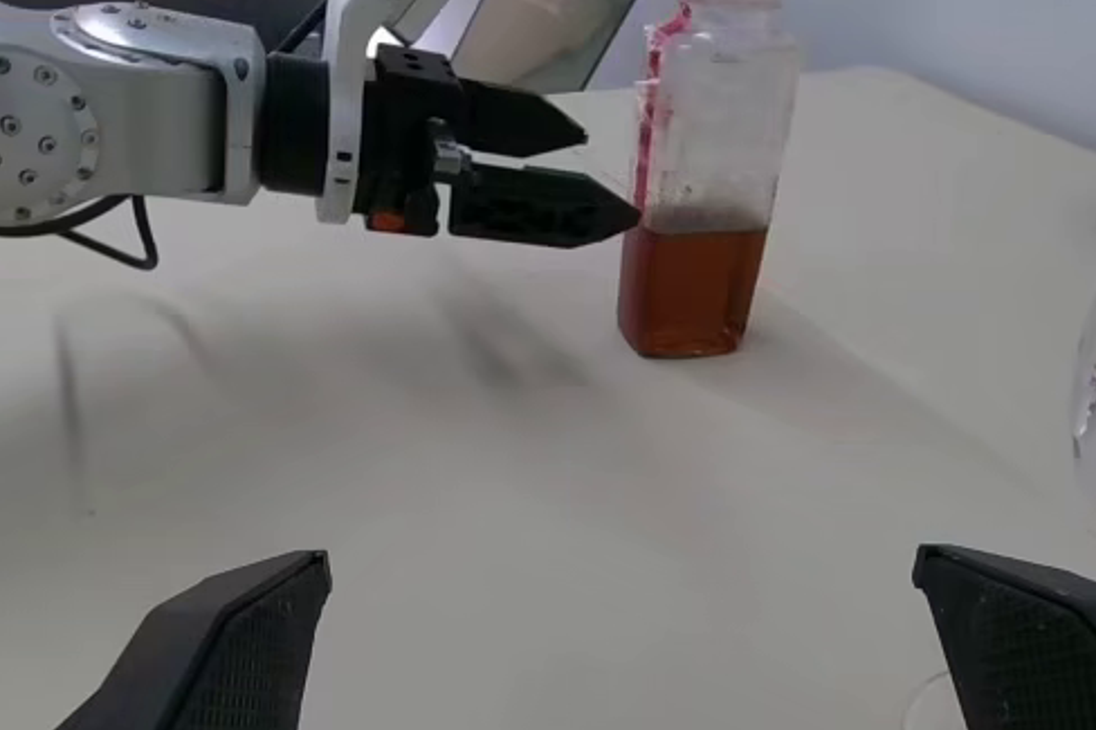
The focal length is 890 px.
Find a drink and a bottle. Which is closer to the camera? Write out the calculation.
Drink: at (686, 286), depth ≈ 37.1 cm
Bottle: at (719, 88), depth ≈ 32.2 cm
Comparison: 32.2 < 37.1
Closer to the camera: bottle
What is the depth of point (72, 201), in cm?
30.1
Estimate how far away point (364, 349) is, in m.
0.387
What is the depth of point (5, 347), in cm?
38.3
